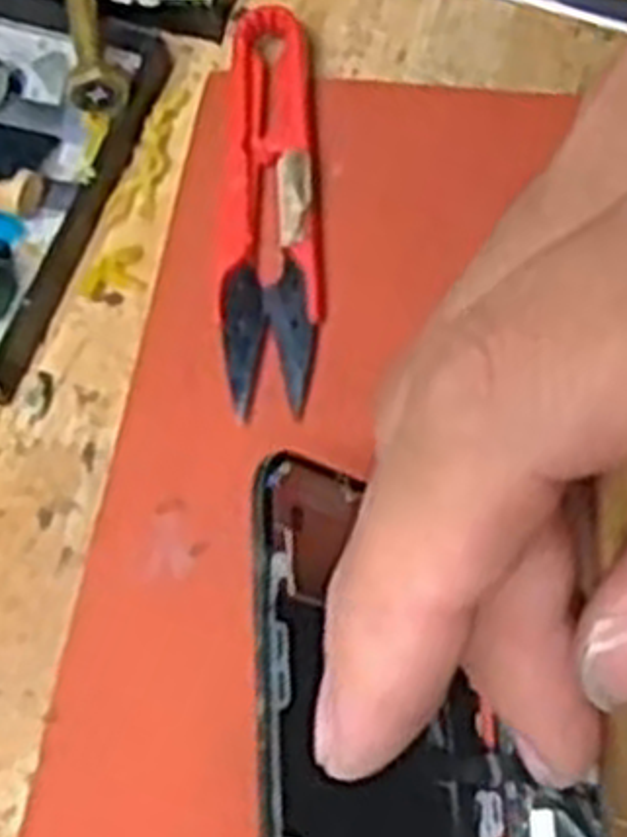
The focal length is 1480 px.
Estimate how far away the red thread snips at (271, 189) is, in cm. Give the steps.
Endpoints: (251, 7), (251, 414)
Real size ≈ 9.5 cm
Size in pixels = 414 - 7 = 407 px
Distance from the camera = focal length × real size / size in pixels = 1480 × 9.5 / 407 = 34.5 cm
